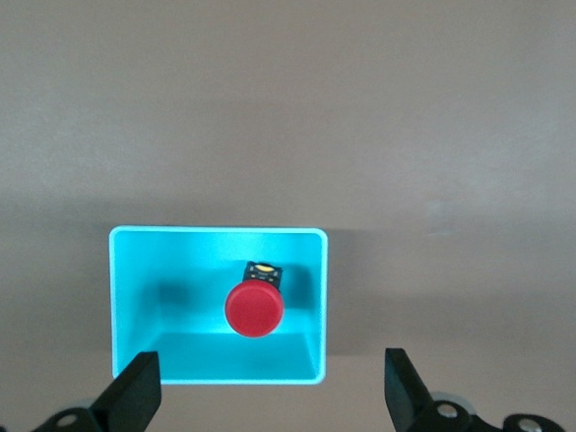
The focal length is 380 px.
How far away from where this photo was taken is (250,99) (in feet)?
1.025

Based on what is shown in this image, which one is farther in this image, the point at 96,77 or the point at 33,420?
the point at 33,420

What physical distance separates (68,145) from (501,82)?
362mm

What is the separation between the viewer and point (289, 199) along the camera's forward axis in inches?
12.56

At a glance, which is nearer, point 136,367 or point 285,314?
point 136,367

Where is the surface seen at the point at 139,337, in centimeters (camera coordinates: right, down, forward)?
(-11.2, 9.1, 28.8)

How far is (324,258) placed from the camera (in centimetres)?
25.4

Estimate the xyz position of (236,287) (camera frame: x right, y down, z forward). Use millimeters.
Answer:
(-33, 46, 246)

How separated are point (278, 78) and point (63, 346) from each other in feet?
0.952

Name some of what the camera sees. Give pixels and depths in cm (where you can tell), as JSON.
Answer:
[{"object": "tray", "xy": [217, 233]}, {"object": "red cap", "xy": [253, 307], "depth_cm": 24.4}]

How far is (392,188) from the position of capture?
0.319 meters

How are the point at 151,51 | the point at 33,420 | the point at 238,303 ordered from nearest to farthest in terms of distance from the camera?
the point at 238,303, the point at 151,51, the point at 33,420

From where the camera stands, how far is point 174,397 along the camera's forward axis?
1.091 feet

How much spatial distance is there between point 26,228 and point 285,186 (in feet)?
0.715

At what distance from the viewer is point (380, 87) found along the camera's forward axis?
312 mm

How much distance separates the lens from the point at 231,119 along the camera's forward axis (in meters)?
0.314

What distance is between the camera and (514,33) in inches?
12.13

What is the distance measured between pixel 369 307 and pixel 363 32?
0.752 ft
